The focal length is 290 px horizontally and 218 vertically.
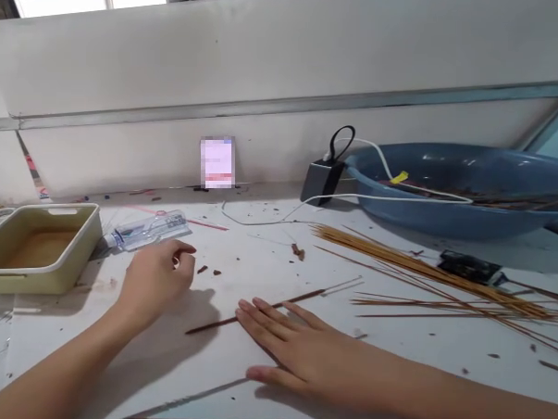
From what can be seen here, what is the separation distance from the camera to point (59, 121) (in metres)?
0.553

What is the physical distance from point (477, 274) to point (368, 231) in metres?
0.179

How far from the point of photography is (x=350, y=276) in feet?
1.828

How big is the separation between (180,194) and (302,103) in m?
0.402

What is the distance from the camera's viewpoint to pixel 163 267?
32.7 centimetres

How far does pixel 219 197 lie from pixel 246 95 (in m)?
0.321

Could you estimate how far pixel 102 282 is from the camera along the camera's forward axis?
414mm

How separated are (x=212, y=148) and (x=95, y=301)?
570 millimetres

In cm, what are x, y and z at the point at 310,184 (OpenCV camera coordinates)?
(6.5, -7.7, 78.0)

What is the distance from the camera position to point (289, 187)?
0.888 meters

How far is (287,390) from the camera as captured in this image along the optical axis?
1.030 ft

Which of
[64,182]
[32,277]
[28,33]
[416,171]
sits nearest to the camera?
[32,277]

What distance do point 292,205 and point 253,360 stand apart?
0.511 metres

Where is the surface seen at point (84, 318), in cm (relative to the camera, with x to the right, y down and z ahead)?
(-26.8, 21.5, 34.3)

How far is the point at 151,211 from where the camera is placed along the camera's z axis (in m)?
0.670

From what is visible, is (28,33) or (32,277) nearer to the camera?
(32,277)

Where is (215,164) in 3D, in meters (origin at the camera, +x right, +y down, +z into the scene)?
(-0.159, -0.159, 0.768)

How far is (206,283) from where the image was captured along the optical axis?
0.466 m

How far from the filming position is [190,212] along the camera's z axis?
695 millimetres

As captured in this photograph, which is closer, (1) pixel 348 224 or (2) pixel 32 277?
(2) pixel 32 277

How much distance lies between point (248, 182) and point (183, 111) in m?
0.323

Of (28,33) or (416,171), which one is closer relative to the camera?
(28,33)

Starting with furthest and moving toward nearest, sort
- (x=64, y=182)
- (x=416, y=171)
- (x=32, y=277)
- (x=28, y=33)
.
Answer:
(x=416, y=171), (x=64, y=182), (x=28, y=33), (x=32, y=277)
